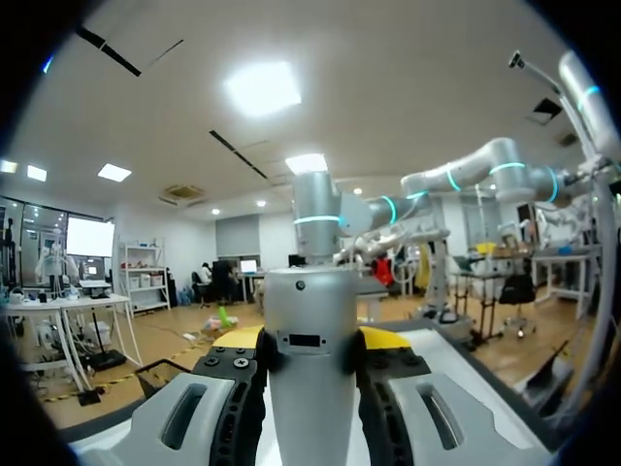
If I'm looking through this camera, how far away is point (214, 170)?
10.0 ft.
Please give distance of point (338, 105) from point (214, 170).
7.5 ft.
From the camera's point of view, is point (376, 299) more than 8.9 ft away? Answer yes or no.
No.
Is point (433, 222) farther from the camera than point (185, 199), or is it the other way around?
Point (185, 199).
Identify the one closer to the camera: point (179, 277) or point (469, 129).
Point (469, 129).
Report the depth value at point (338, 105).
6.3 ft.
Distance, point (433, 222) to point (469, 129)?
5.7 ft.
In the actual world, point (376, 299) is how far from point (185, 199)?
15.0 ft.
